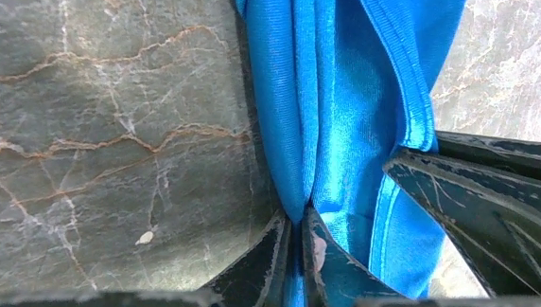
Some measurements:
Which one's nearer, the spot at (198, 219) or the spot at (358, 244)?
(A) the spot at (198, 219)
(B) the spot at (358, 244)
(A)
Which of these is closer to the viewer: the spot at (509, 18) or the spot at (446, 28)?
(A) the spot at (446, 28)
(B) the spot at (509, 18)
(A)
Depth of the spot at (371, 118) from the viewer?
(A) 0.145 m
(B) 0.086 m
(A)
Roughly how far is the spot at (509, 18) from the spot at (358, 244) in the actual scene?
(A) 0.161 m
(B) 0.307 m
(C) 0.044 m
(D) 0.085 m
(A)
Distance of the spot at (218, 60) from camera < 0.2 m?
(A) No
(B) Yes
(B)
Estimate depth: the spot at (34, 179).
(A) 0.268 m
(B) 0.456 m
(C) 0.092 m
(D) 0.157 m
(C)
